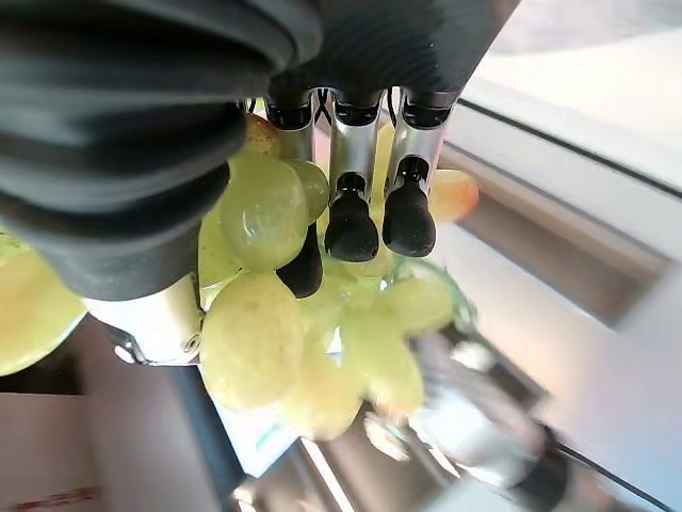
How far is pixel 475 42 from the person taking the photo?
0.08 m

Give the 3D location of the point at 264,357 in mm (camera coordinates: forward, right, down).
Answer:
(93, -17, 23)

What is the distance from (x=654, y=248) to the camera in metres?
1.08

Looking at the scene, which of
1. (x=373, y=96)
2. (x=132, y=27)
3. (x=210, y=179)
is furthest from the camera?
(x=373, y=96)

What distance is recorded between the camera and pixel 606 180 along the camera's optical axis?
1224mm

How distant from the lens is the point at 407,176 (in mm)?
128

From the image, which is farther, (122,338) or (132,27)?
(122,338)

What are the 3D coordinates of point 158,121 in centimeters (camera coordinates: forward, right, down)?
(4.7, -2.3, -2.1)

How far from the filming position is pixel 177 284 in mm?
74

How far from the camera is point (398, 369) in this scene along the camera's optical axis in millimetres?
164

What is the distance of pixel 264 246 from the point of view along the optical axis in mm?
96

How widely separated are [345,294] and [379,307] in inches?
0.76

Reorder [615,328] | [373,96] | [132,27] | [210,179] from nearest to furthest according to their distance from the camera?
[132,27], [210,179], [373,96], [615,328]

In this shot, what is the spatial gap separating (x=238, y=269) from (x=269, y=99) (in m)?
0.06

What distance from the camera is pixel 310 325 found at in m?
0.15

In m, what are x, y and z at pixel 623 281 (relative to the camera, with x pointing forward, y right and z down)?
(1.078, 0.948, 0.024)

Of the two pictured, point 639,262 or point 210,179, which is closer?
point 210,179

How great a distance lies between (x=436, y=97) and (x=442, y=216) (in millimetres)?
107

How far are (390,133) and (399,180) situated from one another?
3.4 centimetres

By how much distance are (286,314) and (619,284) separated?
136.1cm

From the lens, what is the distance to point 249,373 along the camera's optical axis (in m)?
0.09

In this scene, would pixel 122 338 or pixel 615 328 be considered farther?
pixel 615 328

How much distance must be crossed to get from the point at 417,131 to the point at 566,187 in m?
1.48
